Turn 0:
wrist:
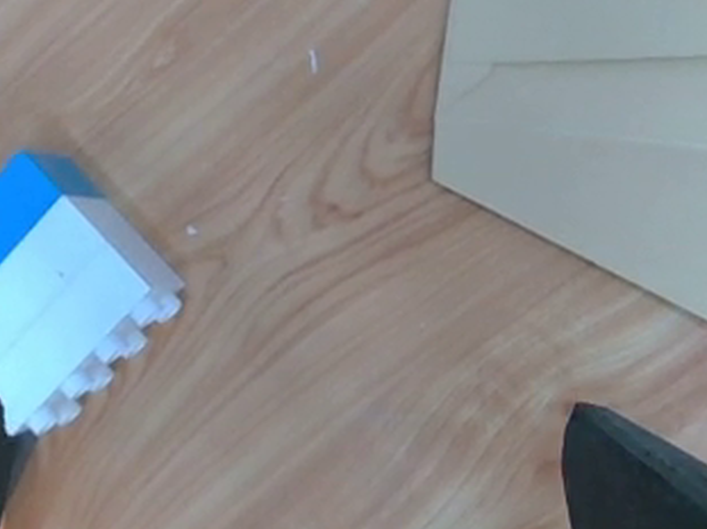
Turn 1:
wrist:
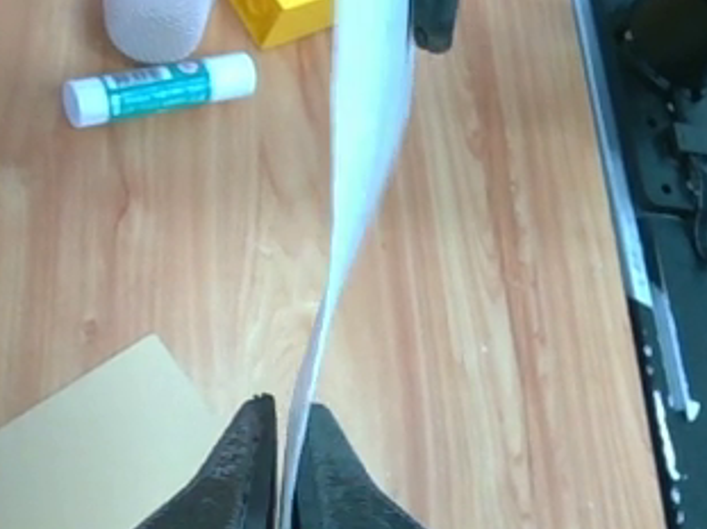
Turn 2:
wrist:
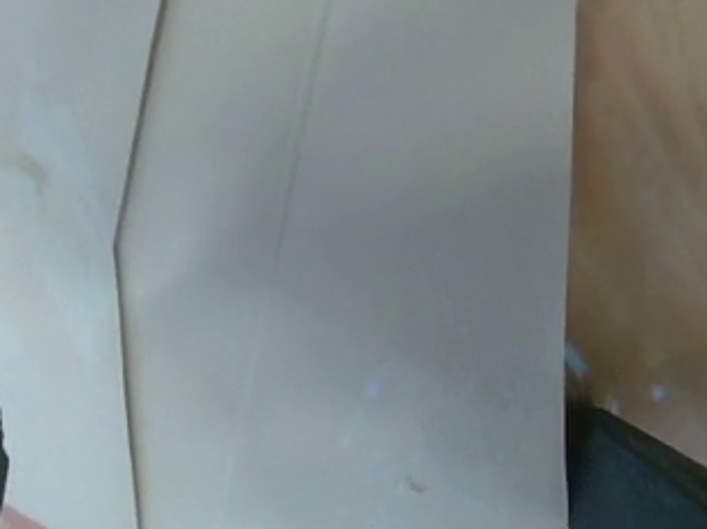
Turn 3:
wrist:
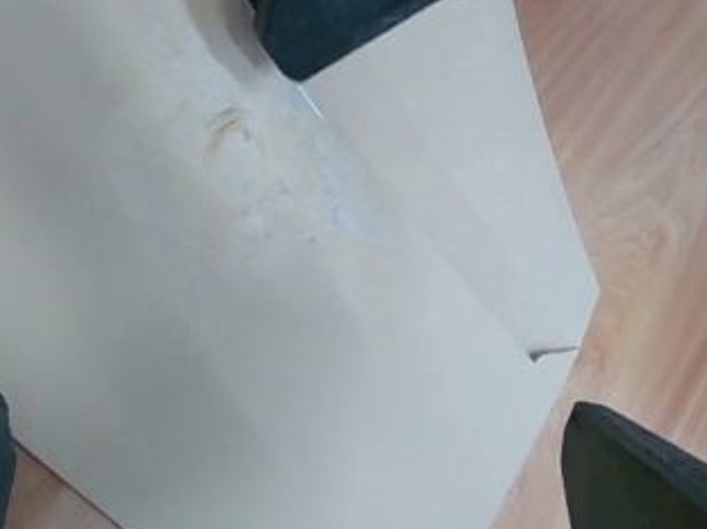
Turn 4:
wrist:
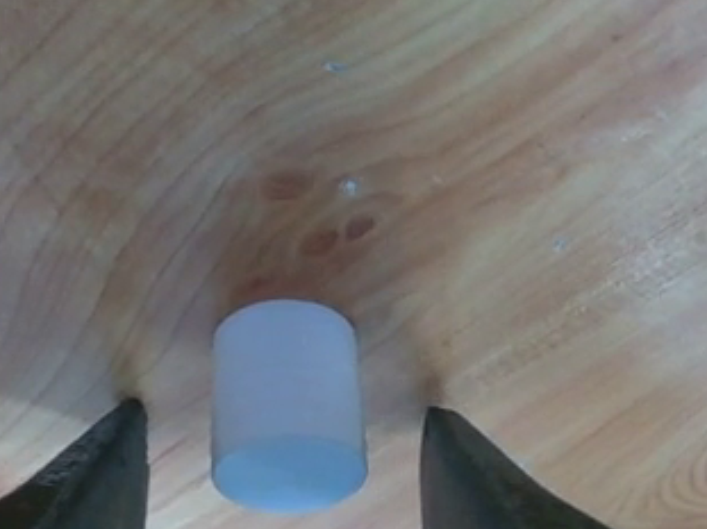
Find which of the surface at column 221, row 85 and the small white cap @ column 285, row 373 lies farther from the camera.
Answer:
small white cap @ column 285, row 373
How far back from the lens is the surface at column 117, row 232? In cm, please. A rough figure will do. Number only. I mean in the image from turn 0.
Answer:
29
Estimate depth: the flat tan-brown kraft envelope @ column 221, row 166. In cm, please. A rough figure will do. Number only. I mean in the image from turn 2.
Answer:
15
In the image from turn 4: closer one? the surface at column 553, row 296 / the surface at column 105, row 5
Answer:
surface at column 105, row 5
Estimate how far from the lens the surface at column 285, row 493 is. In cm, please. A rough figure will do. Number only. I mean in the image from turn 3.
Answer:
19
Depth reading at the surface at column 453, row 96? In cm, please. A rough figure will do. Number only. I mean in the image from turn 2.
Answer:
13
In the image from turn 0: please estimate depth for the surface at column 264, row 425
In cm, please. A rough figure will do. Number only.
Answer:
31
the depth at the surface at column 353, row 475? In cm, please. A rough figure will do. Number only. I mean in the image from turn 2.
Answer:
18
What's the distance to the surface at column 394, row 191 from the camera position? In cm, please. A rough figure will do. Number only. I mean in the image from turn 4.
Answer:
11
